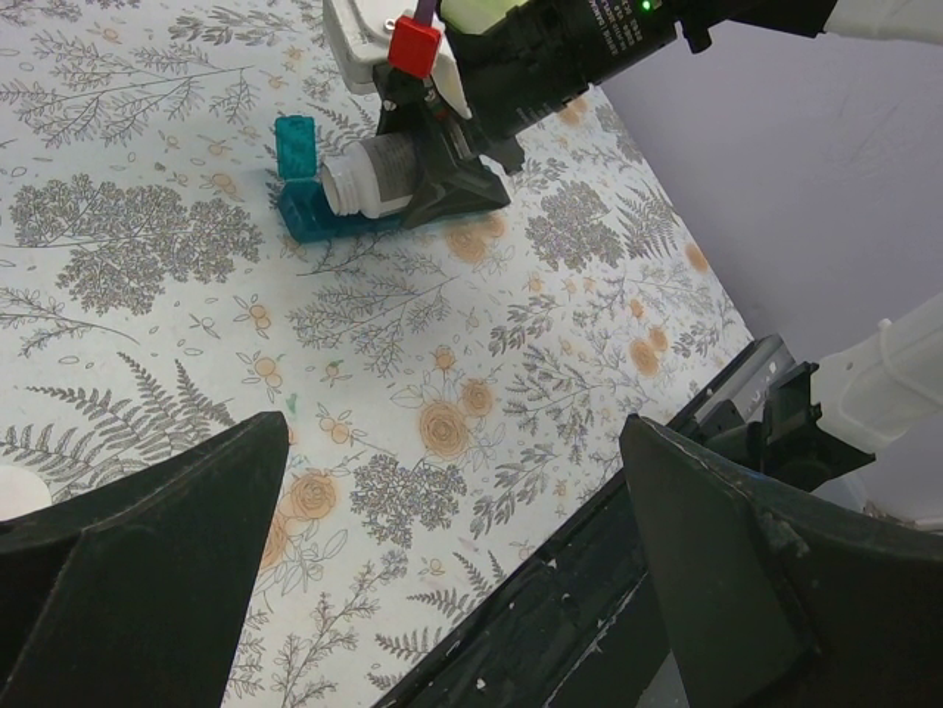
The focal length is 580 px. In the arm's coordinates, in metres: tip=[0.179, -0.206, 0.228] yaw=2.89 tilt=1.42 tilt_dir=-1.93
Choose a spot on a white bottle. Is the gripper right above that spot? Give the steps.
White bottle: at (372, 180)
Where the gripper would land: (228, 553)
Gap right in the image ~ 0.026 m
Gap up in the image ~ 0.217 m
Image right, in the arm's axes = (cos(yaw), sin(yaw)) = (cos(2.89), sin(2.89)) = (-0.969, 0.249)
Image up, in the arm's axes = (-sin(yaw), cos(yaw)) = (-0.249, -0.969)
Move = gap right * image right + gap up * image up = 0.026 * (-0.969, 0.249) + 0.217 * (-0.249, -0.969) = (-0.079, -0.204) m
Goal = tip + move = (0.179, -0.206) + (-0.079, -0.204) = (0.100, -0.410) m
Length of the move = sqrt((-0.079)**2 + (-0.204)**2) = 0.219 m
Lined up (within 0.02 m)? 0.219 >= 0.02, so no
